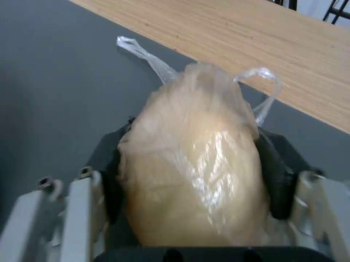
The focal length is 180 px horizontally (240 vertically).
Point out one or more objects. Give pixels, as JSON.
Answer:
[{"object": "beige wrapped ball", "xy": [193, 164]}]

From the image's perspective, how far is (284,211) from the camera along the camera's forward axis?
8.9 cm
